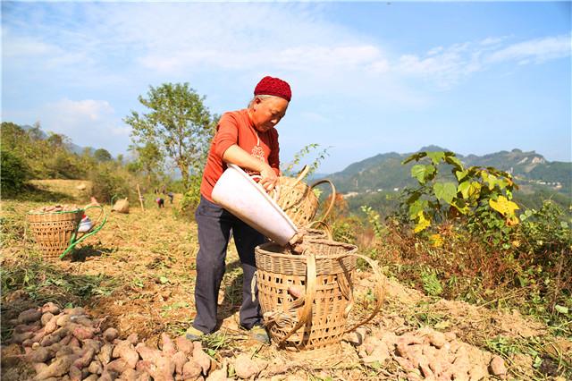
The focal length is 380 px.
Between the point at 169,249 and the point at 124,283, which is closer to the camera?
the point at 124,283

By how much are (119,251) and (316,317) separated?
3.27 m

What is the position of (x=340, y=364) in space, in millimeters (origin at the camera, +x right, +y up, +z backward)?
(304, -960, -2094)

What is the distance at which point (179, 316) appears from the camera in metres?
2.70

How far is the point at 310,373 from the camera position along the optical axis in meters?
1.97

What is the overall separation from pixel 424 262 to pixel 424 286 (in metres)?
0.36

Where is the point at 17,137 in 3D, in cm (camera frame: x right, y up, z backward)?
(-1071, 212, -1512)

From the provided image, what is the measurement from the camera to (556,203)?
3.58 m

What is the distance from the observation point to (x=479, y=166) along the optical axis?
3898 millimetres

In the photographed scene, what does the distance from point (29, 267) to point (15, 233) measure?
2183 millimetres

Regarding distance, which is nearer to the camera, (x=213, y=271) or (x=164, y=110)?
(x=213, y=271)

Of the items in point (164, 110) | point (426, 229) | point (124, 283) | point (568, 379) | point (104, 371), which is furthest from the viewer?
point (164, 110)

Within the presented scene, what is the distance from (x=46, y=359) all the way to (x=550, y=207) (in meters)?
3.99

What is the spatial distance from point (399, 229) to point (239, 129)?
8.67ft

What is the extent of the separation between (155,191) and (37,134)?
30.0 ft

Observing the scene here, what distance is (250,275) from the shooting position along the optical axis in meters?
2.56

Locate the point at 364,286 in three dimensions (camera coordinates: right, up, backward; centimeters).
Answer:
(71, -87, -344)

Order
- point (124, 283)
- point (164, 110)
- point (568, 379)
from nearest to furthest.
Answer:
point (568, 379), point (124, 283), point (164, 110)

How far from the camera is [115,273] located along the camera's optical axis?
3.49 m

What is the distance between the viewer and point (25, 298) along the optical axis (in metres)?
2.41

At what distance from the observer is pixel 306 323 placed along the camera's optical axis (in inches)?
81.4

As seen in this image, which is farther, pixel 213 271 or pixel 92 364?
pixel 213 271

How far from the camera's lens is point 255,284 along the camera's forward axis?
8.00 ft
